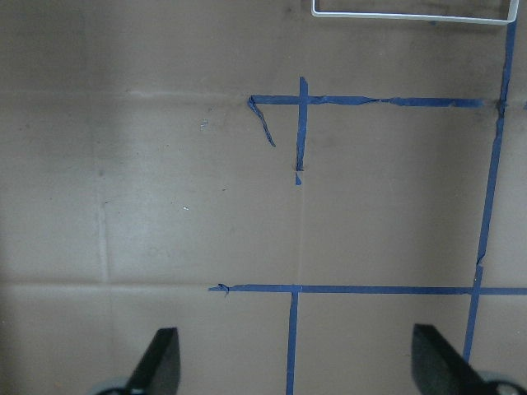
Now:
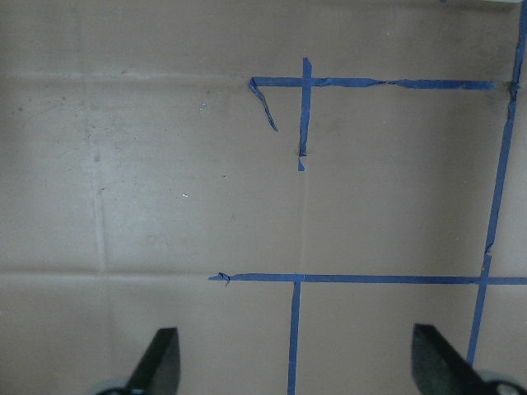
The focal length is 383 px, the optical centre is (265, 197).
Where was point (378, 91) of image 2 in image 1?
[371, 109]
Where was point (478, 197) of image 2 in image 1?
[469, 210]
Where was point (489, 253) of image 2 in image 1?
[481, 264]
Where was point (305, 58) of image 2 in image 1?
[301, 78]
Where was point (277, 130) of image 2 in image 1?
[274, 146]
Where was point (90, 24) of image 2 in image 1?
[95, 45]
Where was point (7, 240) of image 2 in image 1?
[13, 252]
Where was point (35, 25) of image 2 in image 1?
[43, 45]
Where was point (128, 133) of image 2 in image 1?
[131, 149]
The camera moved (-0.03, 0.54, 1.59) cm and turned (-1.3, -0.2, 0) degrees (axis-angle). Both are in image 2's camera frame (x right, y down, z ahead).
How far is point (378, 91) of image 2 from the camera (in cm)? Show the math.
In image 1: (371, 109)
Lens distortion: small
With the camera's turn undone = (371, 109) rotated by (1.3, 0.2, 0) degrees = (373, 100)
Parallax in y = 100 - 91 = 9 px, too small to triangulate
Estimated depth ≈ 43.9 cm
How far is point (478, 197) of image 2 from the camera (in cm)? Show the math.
In image 1: (469, 210)
Lens distortion: small
With the camera's turn undone = (469, 210) rotated by (1.3, 0.2, 0) degrees = (471, 201)
Parallax in x = 471 - 478 = -7 px, too small to triangulate
Estimated depth ≈ 46.8 cm
